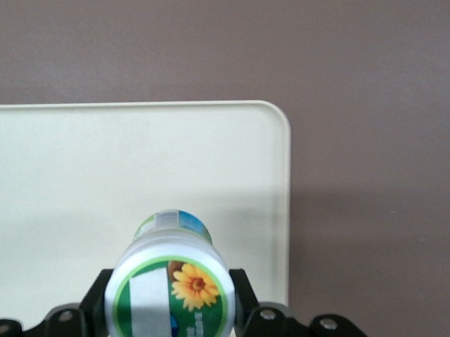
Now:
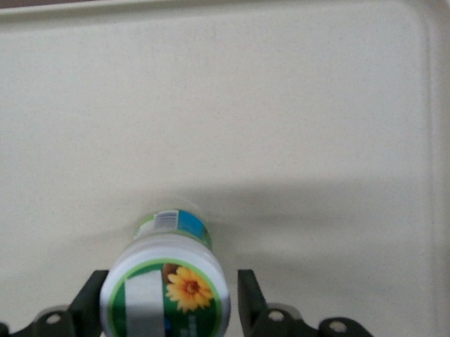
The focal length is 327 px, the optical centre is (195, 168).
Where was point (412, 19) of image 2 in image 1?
[267, 122]
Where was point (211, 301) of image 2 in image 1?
moved
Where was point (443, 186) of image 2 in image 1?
[282, 223]
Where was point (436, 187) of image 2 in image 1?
[277, 224]
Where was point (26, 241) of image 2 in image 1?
[30, 236]
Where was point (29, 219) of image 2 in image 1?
[32, 223]
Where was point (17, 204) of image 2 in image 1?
[26, 214]
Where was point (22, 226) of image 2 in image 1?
[28, 227]
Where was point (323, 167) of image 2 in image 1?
[208, 206]
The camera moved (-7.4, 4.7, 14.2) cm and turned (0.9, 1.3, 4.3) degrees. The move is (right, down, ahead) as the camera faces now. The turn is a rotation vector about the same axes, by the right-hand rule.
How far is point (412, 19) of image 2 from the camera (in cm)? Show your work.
Same point in image 1: (267, 122)
Lens distortion: small
Without the rotation = (267, 122) rotated by (-0.9, -1.3, -4.3) degrees = (256, 122)
Shift in x = 256 - 412 = -156 px
Pixels from centre = 256 - 195 = 61 px
Depth = (focal length * move right - pixels from centre * move ahead) / shift = (327 * (-7.4) - 61 * 14.2) / (-156) = (-2419.8 - 866.2) / (-156) = -3286 / (-156) = 21.1 cm
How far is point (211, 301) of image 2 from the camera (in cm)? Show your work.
Same point in image 1: it moved, so can't triangulate
Depth: about 12.9 cm
